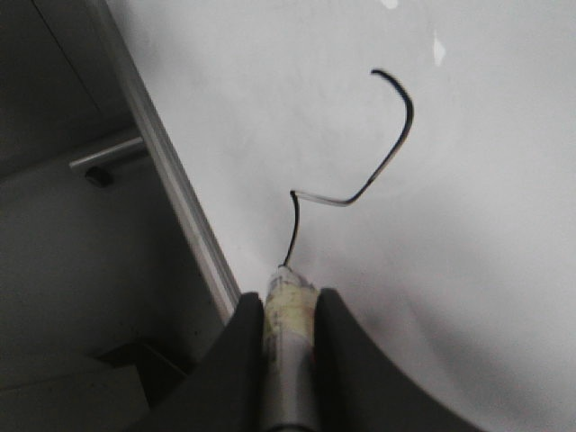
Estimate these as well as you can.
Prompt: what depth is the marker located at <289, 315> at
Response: 10.8 centimeters

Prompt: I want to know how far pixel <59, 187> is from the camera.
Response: 130.9 centimeters

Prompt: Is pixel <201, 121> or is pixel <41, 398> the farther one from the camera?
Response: pixel <41, 398>

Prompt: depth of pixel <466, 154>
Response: 16.0 centimeters

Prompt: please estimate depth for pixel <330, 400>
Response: 8.7 centimeters

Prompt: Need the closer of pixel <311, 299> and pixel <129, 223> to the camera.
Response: pixel <311, 299>

